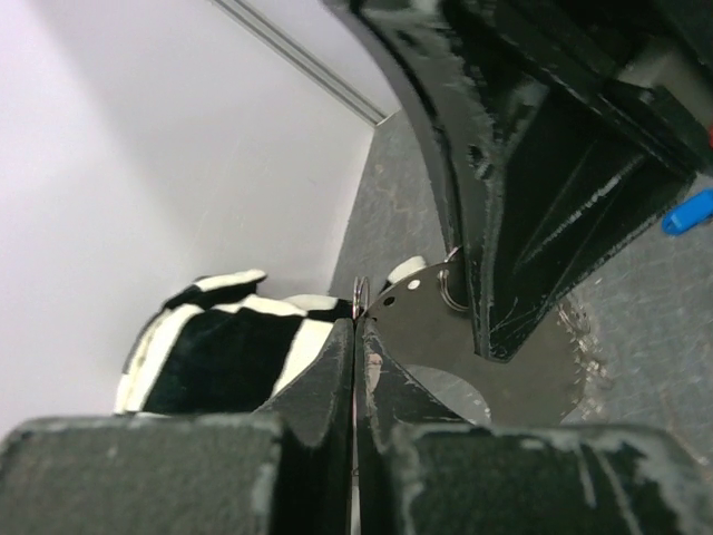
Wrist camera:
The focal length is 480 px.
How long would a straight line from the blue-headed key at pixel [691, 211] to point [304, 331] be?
39.0 centimeters

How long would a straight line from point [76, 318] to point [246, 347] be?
25.8 centimeters

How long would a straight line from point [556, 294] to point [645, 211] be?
3.5 centimeters

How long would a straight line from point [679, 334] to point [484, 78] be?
35.7 centimeters

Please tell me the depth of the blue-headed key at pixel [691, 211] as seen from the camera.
39.0 centimeters

